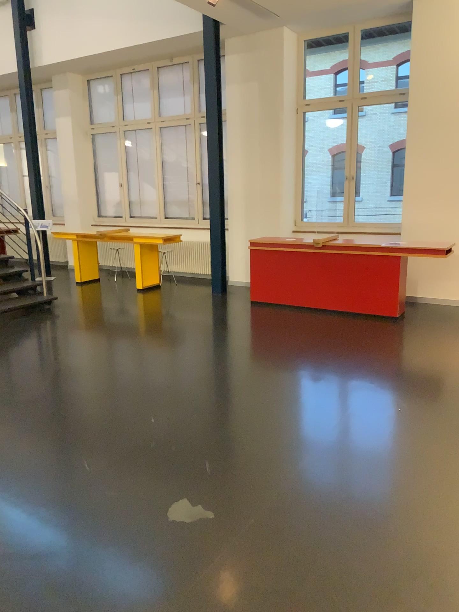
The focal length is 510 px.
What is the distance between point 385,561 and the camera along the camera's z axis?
7.09 ft

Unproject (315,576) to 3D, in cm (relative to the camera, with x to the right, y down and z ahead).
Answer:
(36, 113, 208)

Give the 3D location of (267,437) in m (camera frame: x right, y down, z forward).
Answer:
(0.25, 0.89, 3.27)

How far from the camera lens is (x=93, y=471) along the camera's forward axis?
2.89m

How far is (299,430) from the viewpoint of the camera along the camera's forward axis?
11.0ft

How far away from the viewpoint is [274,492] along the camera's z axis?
2666mm

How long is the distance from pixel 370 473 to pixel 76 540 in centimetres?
156

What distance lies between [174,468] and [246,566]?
34.8 inches

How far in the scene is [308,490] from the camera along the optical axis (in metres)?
2.68

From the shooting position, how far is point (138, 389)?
409 centimetres

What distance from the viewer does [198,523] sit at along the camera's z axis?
2432mm

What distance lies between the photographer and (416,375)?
13.8 ft

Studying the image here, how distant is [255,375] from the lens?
437 centimetres

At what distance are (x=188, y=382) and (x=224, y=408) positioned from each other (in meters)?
0.60

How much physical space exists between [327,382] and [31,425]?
2267 mm

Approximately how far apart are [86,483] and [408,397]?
237 cm

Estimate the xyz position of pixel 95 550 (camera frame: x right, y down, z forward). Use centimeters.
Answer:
(-59, 111, 225)
